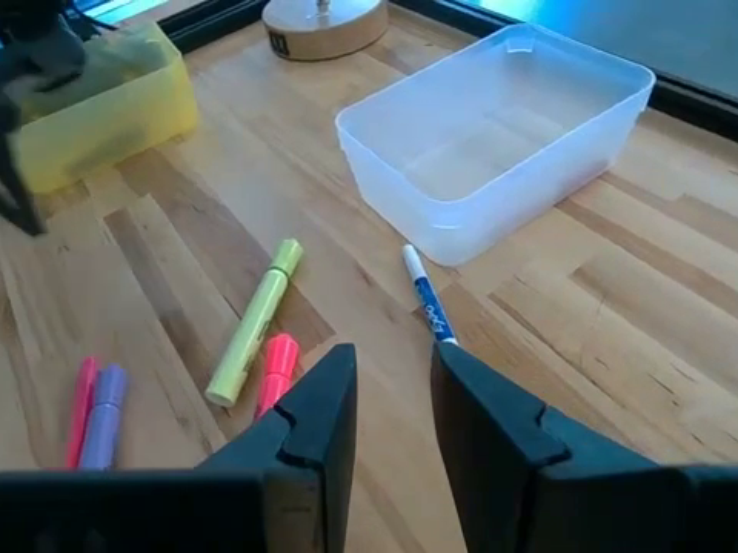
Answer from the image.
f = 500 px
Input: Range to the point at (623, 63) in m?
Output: 0.334
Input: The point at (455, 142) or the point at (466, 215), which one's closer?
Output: point at (466, 215)
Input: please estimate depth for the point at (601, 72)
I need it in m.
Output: 0.350
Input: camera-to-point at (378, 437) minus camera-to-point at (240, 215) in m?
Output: -0.126
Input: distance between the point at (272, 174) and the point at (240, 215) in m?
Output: 0.052
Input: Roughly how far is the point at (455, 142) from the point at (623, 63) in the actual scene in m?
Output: 0.128
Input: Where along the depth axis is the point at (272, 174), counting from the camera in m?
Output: 0.421
